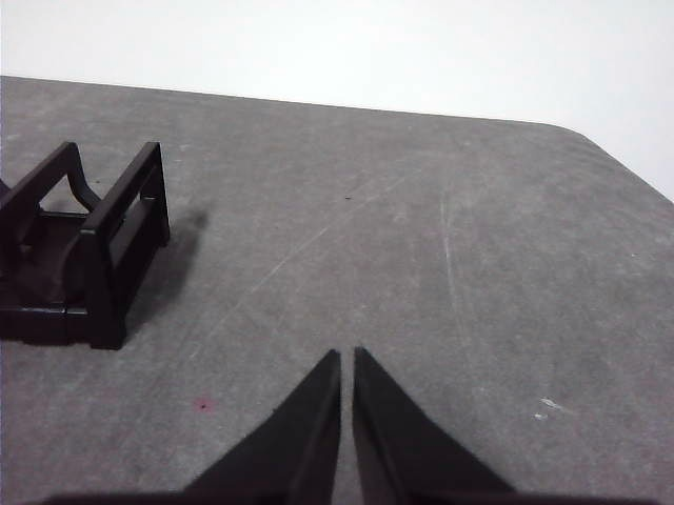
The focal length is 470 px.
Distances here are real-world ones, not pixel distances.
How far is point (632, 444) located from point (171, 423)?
9.51 inches

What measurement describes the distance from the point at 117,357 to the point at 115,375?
13 millimetres

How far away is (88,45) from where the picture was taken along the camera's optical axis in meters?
0.631

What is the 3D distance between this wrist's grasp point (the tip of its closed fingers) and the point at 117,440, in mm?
160

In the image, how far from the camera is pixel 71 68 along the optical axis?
645 millimetres

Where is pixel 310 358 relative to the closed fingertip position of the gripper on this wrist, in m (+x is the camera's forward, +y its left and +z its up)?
(0.158, 0.022, -0.034)

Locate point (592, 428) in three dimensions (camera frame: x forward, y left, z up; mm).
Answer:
(261, -135, -98)

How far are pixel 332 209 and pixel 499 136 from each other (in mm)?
356

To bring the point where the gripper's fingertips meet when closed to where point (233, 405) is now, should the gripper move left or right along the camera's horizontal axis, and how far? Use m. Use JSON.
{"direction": "left", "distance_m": 0.059}

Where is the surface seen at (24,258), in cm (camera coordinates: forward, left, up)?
(25.3, 17.0, -0.4)

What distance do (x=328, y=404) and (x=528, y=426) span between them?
20.6 cm

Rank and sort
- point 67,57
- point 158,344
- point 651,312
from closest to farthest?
point 158,344 < point 651,312 < point 67,57

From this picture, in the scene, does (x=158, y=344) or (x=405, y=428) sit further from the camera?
(x=158, y=344)

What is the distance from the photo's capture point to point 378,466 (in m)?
0.085

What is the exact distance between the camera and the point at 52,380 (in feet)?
0.811

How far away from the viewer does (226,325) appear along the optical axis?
0.296m

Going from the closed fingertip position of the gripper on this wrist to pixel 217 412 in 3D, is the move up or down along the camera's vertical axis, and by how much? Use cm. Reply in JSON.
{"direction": "down", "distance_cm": 5.3}

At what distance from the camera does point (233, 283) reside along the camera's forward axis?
1.084ft

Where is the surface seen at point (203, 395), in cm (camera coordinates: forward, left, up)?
(25.1, 7.4, -7.6)

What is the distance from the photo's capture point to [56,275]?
10.88 inches

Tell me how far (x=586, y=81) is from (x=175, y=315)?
2.188 ft

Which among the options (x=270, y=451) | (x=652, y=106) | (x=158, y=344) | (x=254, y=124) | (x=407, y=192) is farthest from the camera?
(x=652, y=106)

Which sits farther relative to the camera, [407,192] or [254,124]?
[254,124]

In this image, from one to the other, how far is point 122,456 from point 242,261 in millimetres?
162

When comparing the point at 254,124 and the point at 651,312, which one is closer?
the point at 651,312

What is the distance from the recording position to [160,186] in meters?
0.336

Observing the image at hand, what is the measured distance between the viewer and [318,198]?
17.81 inches
